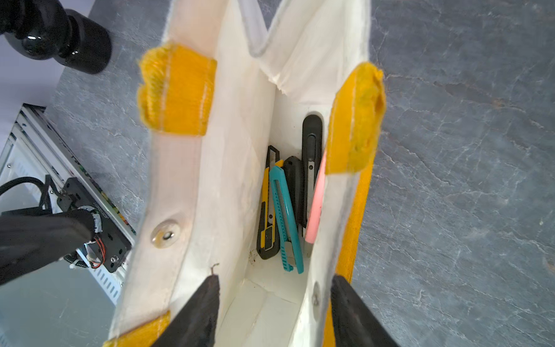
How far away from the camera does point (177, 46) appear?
88mm

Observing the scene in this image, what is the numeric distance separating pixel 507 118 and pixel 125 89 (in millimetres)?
561

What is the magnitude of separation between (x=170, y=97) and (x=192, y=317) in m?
0.081

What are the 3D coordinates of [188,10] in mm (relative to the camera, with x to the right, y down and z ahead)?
(-37, -64, 87)

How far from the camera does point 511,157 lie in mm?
246

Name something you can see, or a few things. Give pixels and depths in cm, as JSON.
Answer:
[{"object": "motor", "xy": [98, 219], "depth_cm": 39.2}]

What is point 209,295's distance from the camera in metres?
0.085

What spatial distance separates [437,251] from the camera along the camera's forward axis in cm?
26.9

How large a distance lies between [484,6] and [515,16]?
0.033m

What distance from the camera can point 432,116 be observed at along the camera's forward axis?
26.2cm

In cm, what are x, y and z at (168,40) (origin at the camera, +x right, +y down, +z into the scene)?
(-4.5, -5.1, 8.5)

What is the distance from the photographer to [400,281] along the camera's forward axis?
28.1 centimetres

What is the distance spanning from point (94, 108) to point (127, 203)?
0.612ft

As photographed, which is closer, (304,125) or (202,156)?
(202,156)

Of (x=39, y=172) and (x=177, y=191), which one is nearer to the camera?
(x=177, y=191)

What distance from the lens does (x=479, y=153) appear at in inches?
9.98

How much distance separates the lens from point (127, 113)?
379 millimetres

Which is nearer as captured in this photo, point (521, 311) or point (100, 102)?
point (521, 311)
